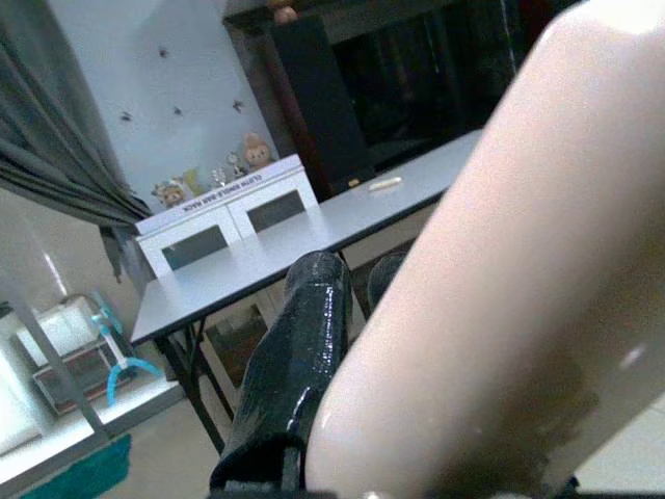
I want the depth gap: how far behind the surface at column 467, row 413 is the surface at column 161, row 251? 1.376 meters
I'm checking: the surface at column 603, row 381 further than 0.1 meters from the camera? no
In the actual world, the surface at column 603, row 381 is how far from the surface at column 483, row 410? 0.017 meters
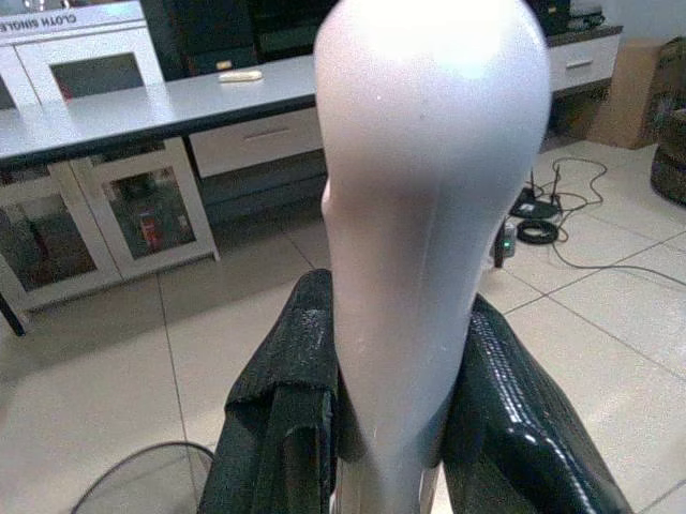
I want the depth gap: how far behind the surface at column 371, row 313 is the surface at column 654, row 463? 0.776 meters
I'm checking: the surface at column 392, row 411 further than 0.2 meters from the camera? no
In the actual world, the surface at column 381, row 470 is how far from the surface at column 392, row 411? 0.014 meters
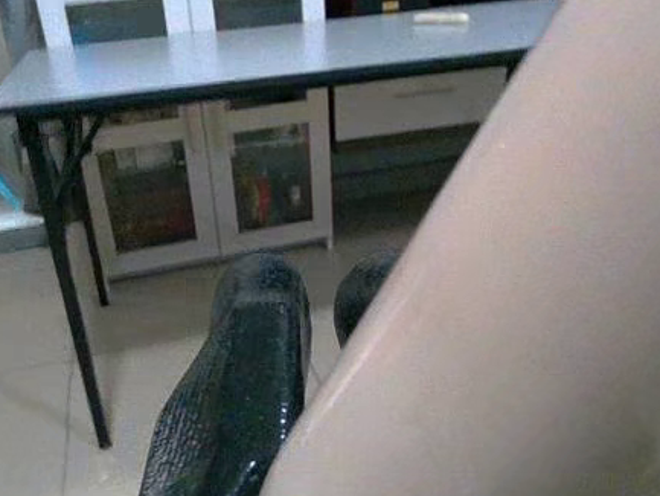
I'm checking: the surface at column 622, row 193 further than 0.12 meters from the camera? no
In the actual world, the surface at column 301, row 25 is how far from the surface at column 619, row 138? 1.465 meters
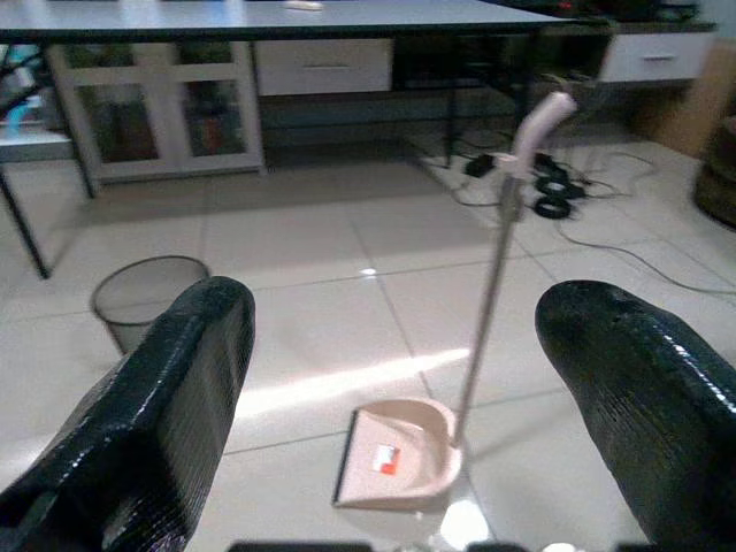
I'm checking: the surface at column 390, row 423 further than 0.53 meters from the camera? yes
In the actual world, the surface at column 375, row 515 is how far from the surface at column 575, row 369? 0.829 meters
